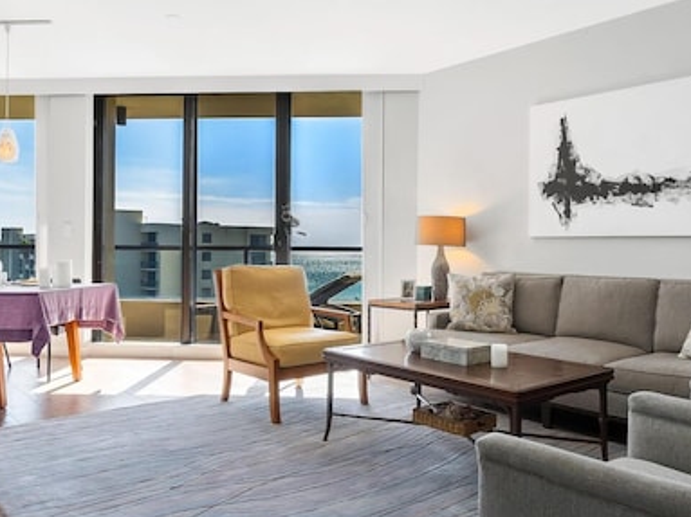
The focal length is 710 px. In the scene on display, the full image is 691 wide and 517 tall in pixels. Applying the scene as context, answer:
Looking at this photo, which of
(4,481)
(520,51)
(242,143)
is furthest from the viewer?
(242,143)

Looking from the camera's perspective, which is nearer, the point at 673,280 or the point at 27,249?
the point at 673,280

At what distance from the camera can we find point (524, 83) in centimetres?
517

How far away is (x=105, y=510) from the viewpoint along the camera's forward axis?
9.07ft

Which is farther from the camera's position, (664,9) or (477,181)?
(477,181)

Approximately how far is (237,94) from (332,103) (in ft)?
2.92

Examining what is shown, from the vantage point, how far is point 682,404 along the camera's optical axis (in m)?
2.01

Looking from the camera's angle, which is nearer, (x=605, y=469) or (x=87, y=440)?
(x=605, y=469)

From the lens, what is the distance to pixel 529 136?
16.8 ft

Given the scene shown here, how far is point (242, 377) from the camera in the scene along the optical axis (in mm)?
5434

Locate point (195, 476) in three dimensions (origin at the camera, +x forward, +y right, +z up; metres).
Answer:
(3.15, -0.65, -0.95)

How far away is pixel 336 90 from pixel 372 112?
0.38 meters

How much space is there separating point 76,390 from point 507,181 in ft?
11.3

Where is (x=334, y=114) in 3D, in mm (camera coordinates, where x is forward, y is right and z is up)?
(6408, -96, 1302)

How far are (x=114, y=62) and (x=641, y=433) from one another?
5111 millimetres

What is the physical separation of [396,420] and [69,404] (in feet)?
7.25

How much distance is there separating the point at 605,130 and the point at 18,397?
4.21 m

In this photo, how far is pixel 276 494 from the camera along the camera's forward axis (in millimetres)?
2919

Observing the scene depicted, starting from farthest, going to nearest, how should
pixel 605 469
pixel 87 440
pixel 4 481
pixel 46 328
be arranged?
pixel 46 328, pixel 87 440, pixel 4 481, pixel 605 469

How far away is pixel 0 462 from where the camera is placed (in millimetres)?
3351

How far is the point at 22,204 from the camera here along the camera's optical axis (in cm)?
675

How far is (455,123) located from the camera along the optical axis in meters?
5.70

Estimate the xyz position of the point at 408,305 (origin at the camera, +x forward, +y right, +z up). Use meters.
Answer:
(5.19, 0.46, -0.34)
